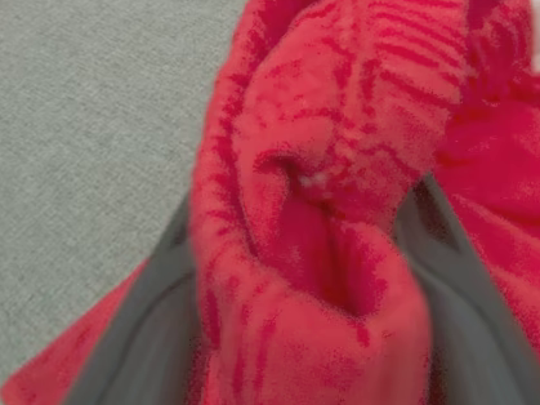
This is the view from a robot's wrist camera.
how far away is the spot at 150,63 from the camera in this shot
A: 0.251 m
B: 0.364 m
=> A
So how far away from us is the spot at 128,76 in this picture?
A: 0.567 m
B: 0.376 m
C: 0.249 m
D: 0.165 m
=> C
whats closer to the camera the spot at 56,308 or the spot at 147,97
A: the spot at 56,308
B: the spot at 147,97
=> A
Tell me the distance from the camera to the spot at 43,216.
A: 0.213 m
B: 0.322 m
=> A
